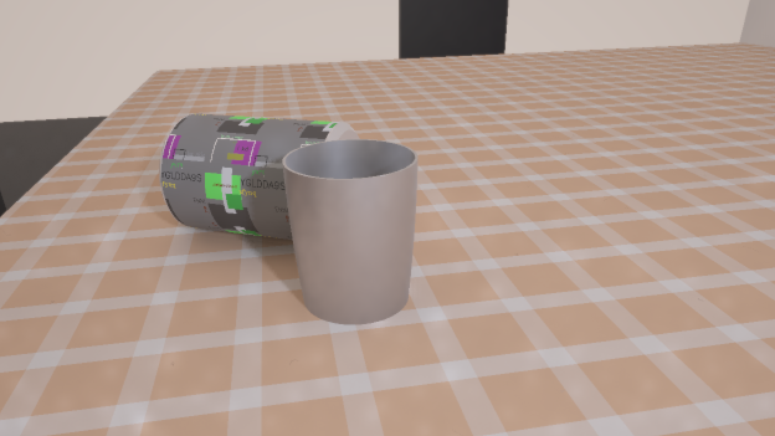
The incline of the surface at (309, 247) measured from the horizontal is 87 deg.
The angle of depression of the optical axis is 23 deg.
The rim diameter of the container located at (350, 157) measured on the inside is 6 centimeters.
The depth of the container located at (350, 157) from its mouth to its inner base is 7 centimeters.
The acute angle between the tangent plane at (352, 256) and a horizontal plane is 87 deg.
